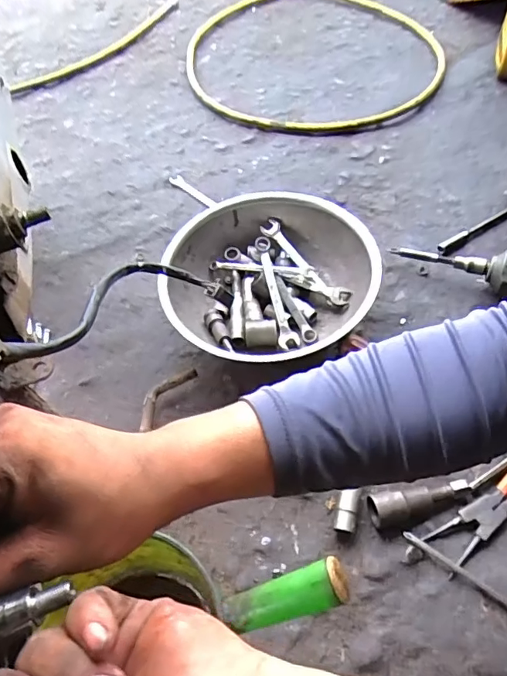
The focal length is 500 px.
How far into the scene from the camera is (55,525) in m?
0.212

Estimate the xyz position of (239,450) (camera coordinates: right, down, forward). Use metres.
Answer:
(-0.007, 0.058, 0.256)

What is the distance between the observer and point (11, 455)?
20.3cm

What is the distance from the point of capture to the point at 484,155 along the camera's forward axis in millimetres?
817

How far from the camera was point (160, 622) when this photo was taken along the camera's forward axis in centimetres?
20.0

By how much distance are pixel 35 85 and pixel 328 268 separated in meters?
0.795

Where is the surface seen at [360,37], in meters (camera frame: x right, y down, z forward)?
(0.227, -0.636, 1.058)

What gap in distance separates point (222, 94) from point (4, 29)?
684mm

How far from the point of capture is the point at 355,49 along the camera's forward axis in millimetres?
1035

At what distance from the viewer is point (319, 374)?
29.4 cm

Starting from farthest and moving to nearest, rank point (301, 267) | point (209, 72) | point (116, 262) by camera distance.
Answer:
point (209, 72)
point (116, 262)
point (301, 267)

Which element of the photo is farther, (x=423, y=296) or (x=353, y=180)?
(x=353, y=180)

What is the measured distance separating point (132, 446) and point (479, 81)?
988mm

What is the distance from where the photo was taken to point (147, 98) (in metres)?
0.993

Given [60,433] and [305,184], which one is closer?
[60,433]

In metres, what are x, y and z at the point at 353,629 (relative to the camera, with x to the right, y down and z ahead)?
(0.094, 0.274, 0.469)

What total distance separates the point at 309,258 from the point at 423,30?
745 mm

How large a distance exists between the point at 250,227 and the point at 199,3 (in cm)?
86.4

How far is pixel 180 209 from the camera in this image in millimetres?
798

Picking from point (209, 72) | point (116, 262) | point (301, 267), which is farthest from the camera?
point (209, 72)

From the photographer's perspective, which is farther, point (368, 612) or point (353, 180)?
point (353, 180)

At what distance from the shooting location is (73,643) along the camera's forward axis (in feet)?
0.598

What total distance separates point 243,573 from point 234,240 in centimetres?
42.8
